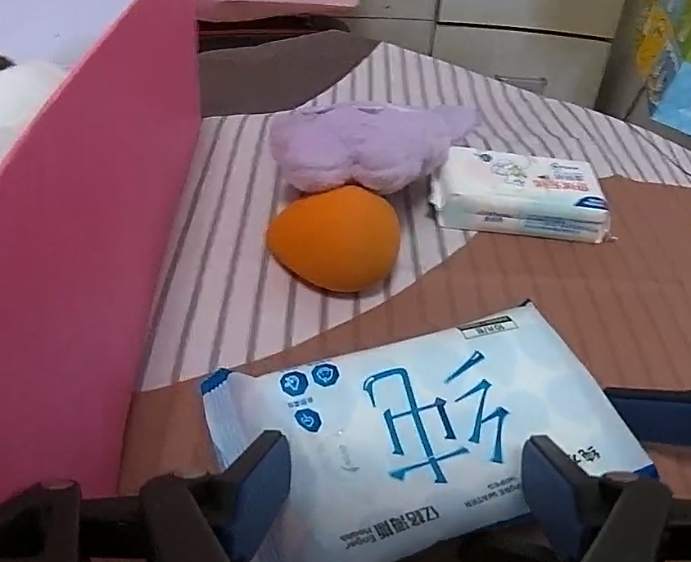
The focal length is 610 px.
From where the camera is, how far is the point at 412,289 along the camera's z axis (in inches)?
9.66

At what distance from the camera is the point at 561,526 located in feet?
0.347

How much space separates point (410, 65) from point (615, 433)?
34.7cm

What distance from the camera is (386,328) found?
228 millimetres

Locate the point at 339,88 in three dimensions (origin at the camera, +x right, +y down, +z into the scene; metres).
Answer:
(-0.006, -0.133, 0.409)

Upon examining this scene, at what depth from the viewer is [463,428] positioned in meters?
0.163

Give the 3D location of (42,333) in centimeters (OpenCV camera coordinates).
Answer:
(-6.4, 1.1, 11.8)

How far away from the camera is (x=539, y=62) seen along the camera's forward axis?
103.0cm

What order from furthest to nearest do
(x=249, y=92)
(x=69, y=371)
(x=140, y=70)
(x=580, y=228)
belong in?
(x=249, y=92), (x=580, y=228), (x=140, y=70), (x=69, y=371)

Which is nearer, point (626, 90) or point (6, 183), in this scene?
point (6, 183)

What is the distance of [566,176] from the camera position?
27.9cm

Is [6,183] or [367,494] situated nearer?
[6,183]

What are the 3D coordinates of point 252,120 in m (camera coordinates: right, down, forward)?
(-0.054, -0.092, 0.339)

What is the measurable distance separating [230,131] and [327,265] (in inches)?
5.57

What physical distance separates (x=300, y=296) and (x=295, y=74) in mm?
244

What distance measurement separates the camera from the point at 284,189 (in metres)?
0.290

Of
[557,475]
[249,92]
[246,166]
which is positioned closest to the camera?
[557,475]

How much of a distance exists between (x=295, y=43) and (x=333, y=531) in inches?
16.40

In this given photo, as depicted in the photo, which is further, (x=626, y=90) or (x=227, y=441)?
(x=626, y=90)

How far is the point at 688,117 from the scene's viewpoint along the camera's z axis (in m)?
0.649

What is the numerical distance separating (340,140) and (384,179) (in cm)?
2.2

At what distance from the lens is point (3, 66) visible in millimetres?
218

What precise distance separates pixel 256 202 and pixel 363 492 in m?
0.164
